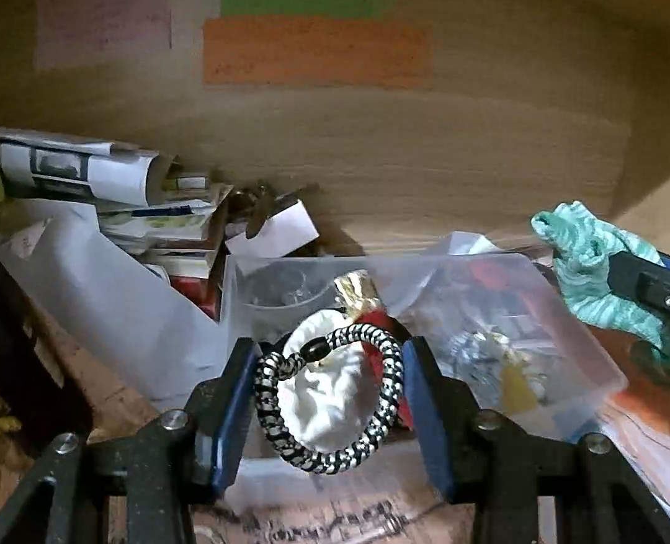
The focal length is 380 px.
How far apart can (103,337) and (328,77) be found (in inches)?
10.96

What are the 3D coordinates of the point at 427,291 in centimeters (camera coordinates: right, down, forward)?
(8.8, 1.9, 36.0)

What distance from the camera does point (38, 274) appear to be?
17.8 cm

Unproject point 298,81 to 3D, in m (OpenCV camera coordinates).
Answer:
(-0.033, -0.168, 0.306)

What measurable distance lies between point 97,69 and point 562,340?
0.460m

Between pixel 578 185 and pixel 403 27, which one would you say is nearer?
pixel 403 27

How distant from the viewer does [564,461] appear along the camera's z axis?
6.7cm

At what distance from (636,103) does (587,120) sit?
4.02 inches

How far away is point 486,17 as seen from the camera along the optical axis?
287mm

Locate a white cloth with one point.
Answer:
(328, 397)

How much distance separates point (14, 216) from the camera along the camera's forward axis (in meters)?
0.180

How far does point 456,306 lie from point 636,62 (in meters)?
0.401

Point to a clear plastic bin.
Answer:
[589, 347]

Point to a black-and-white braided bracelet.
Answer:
(384, 409)

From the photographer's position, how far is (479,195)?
1.313 ft

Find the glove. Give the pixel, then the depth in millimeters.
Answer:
(589, 273), 143 millimeters

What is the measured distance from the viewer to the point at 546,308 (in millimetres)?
282

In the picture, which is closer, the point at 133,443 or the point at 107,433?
the point at 133,443

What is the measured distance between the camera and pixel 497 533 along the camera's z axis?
4.8 centimetres

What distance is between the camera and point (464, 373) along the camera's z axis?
0.698 feet
